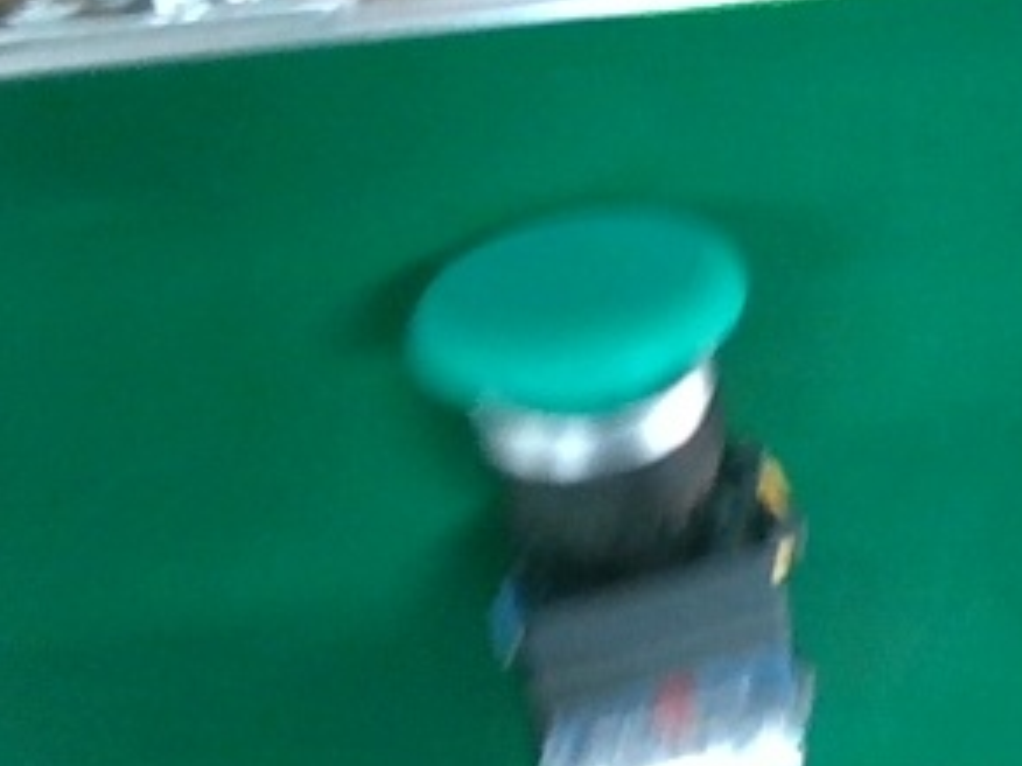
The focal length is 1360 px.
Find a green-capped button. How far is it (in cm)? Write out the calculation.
Pixel: (579, 313)
Endpoints: (412, 327), (744, 300)
Size in the image = √((744 - 412)² + (327 - 300)²) = 333 px
Physical size ≈ 4.2 cm
Distance = focal length × physical size / size in the image = 1360 × 4.2 / 333 = 17.2 cm
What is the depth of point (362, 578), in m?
0.186
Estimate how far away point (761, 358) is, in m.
0.188
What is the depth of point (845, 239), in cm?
18.5
